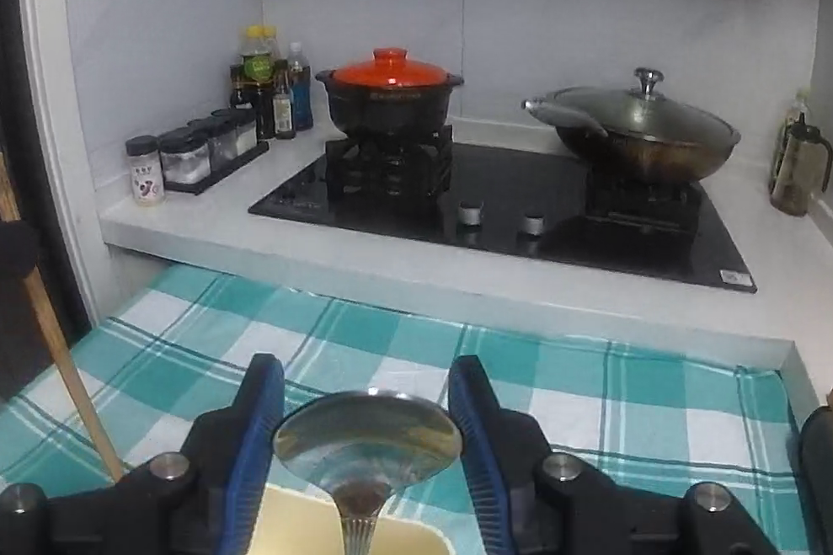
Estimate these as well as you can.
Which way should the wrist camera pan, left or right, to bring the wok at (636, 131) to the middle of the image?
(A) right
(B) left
(A) right

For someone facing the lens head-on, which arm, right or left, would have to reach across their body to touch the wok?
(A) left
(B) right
(B) right

